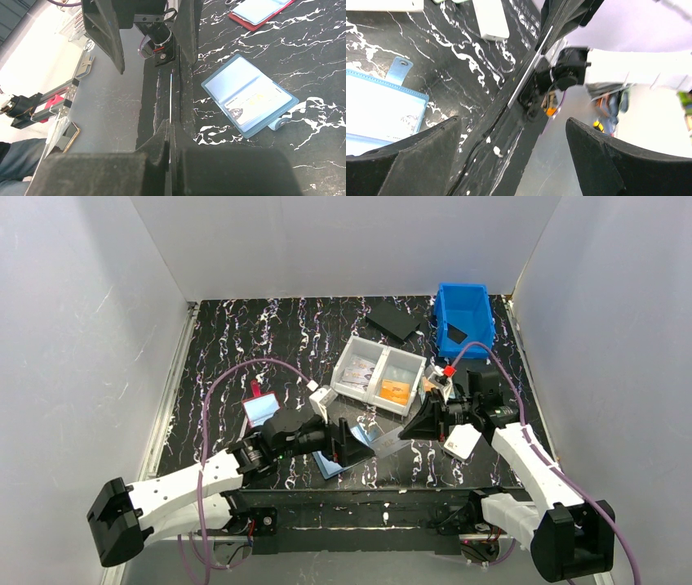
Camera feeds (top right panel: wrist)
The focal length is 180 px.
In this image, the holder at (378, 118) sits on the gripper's left.
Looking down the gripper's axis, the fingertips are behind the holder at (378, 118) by 4.3 centimeters.
